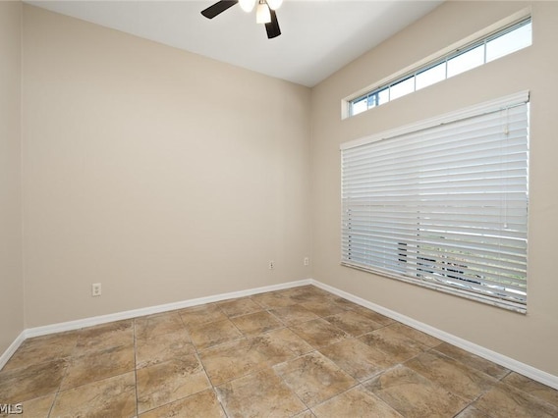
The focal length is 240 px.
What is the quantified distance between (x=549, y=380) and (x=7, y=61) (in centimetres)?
478

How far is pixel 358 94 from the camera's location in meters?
3.26

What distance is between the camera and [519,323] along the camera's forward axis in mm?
1916

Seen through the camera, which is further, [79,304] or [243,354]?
[79,304]

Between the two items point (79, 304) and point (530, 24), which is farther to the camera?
point (79, 304)

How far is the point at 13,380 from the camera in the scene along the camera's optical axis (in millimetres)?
1633

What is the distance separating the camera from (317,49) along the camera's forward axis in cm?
302

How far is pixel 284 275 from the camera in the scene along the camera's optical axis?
3.75 meters

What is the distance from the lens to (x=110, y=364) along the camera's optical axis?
183 centimetres

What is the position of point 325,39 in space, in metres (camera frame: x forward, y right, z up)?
(2.83, 0.53, 1.95)

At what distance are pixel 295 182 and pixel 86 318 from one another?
10.1ft

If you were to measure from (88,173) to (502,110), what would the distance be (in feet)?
12.4

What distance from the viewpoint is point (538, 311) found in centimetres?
183

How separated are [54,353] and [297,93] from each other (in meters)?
4.20

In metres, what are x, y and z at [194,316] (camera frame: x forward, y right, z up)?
(2.71, -0.96, -1.21)

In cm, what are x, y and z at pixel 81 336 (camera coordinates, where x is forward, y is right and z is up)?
(224, -189, -121)

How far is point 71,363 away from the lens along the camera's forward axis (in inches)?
72.3

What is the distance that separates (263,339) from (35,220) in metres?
2.44

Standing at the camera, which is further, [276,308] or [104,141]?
[276,308]

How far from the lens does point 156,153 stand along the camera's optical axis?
278 cm

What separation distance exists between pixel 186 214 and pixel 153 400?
1895mm
